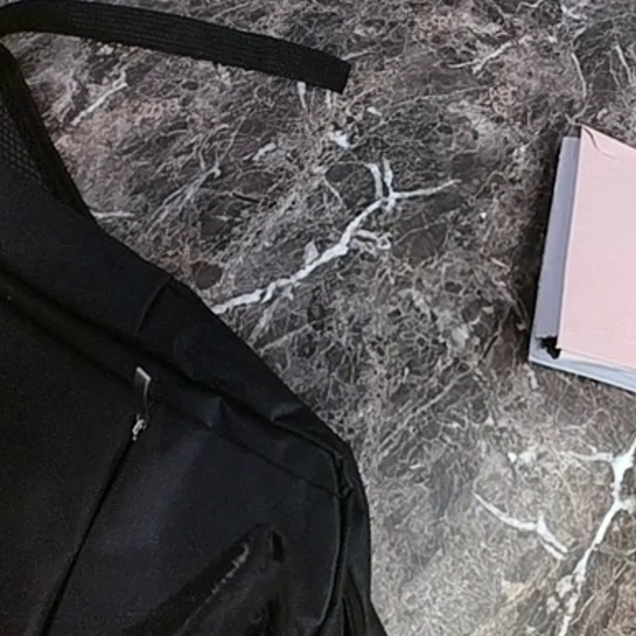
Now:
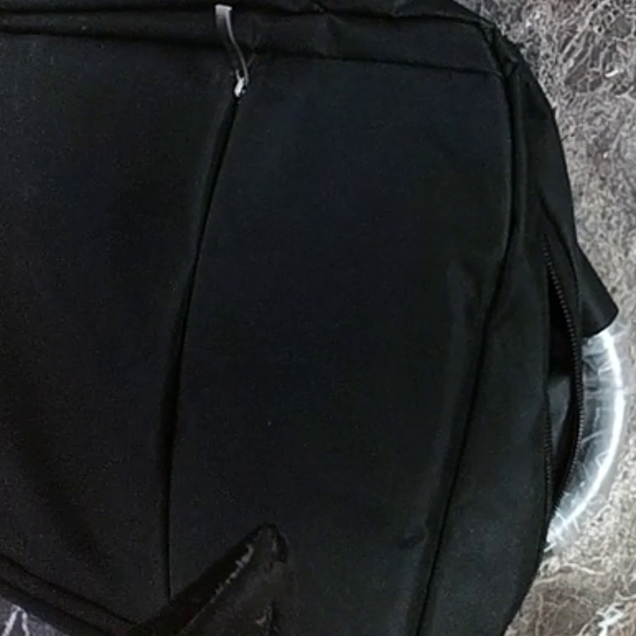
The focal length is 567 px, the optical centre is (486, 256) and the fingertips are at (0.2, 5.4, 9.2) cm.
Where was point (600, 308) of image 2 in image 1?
out of view
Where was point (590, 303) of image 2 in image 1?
out of view
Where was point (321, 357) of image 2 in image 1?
out of view
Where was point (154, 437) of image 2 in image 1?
out of view
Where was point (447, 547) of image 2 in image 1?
out of view
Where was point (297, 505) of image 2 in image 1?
out of view
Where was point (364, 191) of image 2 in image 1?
[225, 547]
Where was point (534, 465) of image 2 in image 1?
out of view
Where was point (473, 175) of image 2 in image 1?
[308, 560]
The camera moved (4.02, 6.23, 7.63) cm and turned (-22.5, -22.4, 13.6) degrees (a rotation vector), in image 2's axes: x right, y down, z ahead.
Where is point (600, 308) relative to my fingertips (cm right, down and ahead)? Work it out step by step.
Match in image 1: out of view, so can't triangulate
Depth by eye ≈ 20.4 cm
Right of the camera = (x - centre x) * depth / focal length = (600 - 486) * 20.4 / 567 = 4.1 cm
Down from the camera = (y - centre y) * depth / focal length = (308 - 256) * 20.4 / 567 = 1.9 cm
Offset = (right, down, depth) - fingertips = (4.1, 1.9, 20.4) - (0.2, 5.4, 9.2) = (3.9, -3.5, 11.2) cm
If I closed now, would that point be between the fingertips? no
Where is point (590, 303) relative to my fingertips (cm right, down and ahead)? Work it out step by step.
Match in image 1: out of view, so can't triangulate
Depth by eye ≈ 20.0 cm
Right of the camera = (x - centre x) * depth / focal length = (590 - 486) * 20.0 / 567 = 3.7 cm
Down from the camera = (y - centre y) * depth / focal length = (303 - 256) * 20.0 / 567 = 1.7 cm
Offset = (right, down, depth) - fingertips = (3.7, 1.7, 20.0) - (0.2, 5.4, 9.2) = (3.5, -3.7, 10.8) cm
If I closed now, would that point be between the fingertips? no
